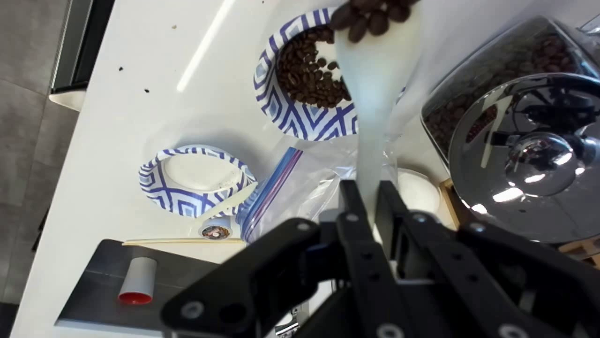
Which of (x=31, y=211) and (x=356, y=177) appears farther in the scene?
(x=31, y=211)

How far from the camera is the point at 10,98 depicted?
4.536ft

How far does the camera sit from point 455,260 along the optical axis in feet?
0.317

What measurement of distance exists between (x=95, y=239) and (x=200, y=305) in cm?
62.3

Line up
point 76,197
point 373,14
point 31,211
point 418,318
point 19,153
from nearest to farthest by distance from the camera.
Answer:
point 418,318 → point 373,14 → point 76,197 → point 19,153 → point 31,211

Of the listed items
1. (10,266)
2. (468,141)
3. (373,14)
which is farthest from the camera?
(10,266)

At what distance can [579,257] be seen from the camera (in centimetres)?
33.3

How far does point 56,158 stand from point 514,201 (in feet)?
6.332

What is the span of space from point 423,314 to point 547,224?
0.226m

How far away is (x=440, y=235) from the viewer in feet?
0.385

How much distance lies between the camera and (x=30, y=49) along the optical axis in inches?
48.46

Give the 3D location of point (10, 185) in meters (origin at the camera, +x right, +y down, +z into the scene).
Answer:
(-1.514, 0.077, 1.782)

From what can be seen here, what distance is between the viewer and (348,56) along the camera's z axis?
0.510 feet

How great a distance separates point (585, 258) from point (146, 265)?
3.362 feet

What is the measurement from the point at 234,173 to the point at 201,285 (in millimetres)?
397

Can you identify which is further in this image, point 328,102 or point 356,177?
point 328,102

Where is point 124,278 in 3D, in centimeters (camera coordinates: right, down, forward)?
(-56.9, 34.5, 109.8)

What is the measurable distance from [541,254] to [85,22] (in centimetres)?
43.5

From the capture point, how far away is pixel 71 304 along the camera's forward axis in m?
0.971

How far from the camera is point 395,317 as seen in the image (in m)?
0.073

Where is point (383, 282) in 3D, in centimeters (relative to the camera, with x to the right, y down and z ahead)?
(2.0, 2.8, 8.7)

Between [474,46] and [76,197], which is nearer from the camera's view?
[474,46]

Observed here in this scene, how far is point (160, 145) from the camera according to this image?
0.435 meters
